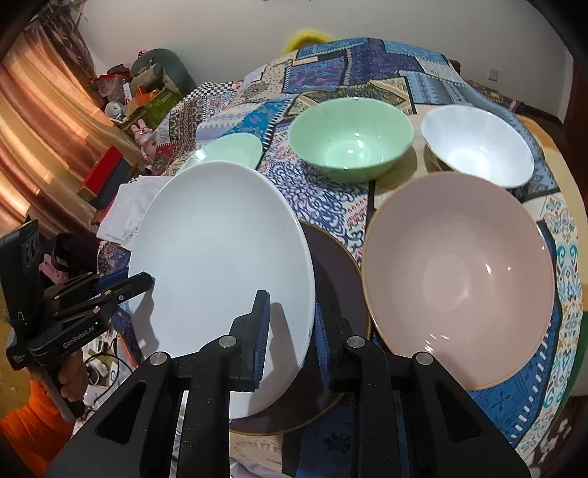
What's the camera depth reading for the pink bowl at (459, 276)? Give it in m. 0.147
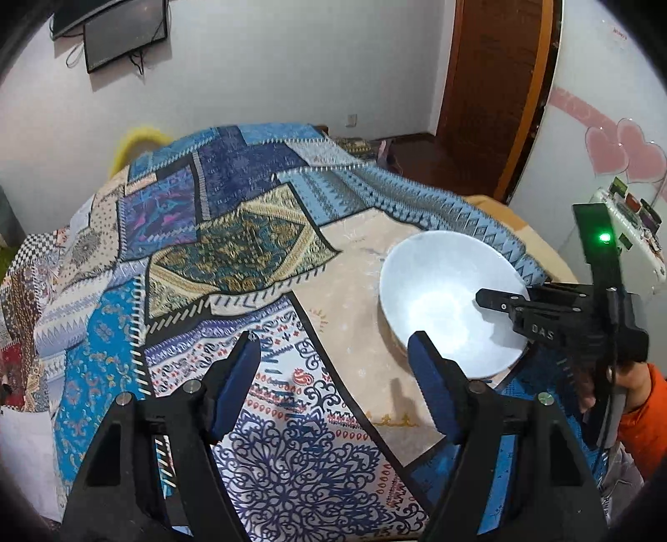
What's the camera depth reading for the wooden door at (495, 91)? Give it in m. 1.169
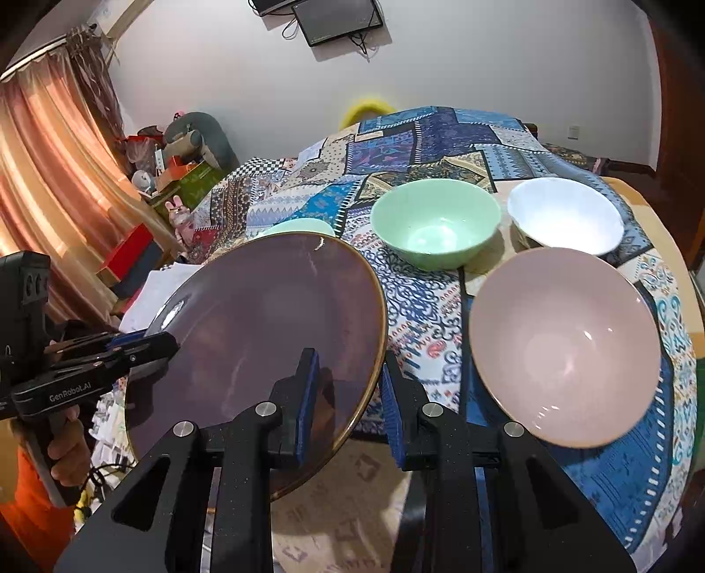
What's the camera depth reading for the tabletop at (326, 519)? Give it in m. 0.142
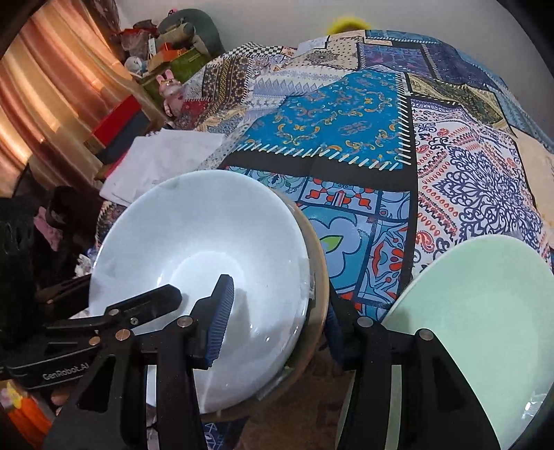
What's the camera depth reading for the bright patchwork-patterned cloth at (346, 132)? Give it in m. 0.209
